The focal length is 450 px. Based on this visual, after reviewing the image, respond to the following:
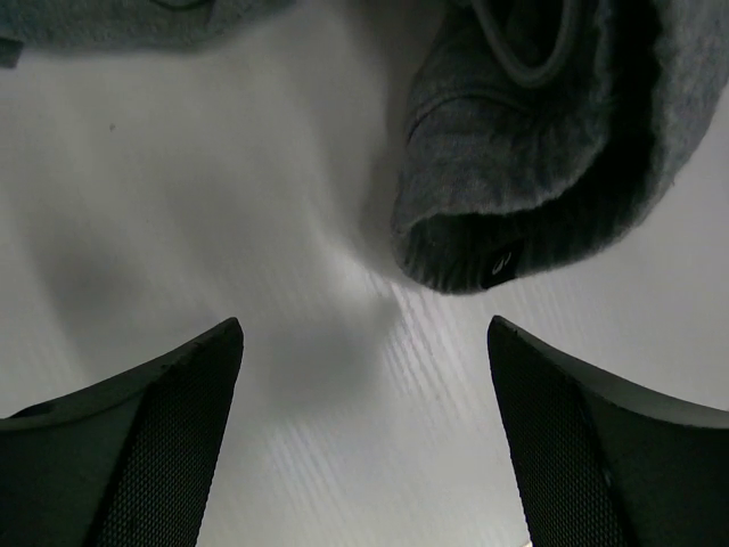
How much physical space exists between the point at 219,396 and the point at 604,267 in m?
0.19

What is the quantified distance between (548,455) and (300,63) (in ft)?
0.53

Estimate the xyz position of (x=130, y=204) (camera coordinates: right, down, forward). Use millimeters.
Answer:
(-83, -25, 159)

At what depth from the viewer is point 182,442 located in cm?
10.4

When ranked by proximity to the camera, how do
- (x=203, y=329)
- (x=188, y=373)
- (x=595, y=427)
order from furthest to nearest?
(x=203, y=329) > (x=188, y=373) > (x=595, y=427)

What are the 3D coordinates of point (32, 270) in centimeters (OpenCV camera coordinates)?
(-11.2, -0.2, 15.0)

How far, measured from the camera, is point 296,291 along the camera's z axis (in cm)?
17.6

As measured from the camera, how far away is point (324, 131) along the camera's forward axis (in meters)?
0.18

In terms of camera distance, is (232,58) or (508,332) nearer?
(508,332)

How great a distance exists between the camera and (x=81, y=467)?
0.07 m

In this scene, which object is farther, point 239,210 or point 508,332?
point 239,210

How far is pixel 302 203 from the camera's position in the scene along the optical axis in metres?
0.18

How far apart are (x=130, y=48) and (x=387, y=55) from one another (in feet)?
0.32

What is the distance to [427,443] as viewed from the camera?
0.19 metres

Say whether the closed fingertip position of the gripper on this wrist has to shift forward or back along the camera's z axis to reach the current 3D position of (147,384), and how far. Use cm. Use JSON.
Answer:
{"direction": "back", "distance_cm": 5.7}

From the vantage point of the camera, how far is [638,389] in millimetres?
89

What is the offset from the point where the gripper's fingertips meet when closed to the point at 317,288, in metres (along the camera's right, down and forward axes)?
(-0.017, -0.013, 0.029)

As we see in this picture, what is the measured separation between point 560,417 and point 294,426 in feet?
0.37

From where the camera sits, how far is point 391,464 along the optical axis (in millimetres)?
188

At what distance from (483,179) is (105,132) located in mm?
131

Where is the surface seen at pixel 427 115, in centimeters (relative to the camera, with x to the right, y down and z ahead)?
(2.3, -5.8, 16.2)

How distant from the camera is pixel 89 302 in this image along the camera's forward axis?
155 millimetres

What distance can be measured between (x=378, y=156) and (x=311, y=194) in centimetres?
3.3

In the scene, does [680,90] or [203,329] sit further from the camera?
[203,329]

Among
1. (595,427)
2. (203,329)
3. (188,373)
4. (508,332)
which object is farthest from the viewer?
(203,329)

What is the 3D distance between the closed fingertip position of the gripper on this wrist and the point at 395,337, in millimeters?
42

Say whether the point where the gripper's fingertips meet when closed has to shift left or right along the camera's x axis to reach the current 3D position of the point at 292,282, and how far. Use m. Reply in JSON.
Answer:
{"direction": "left", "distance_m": 0.026}
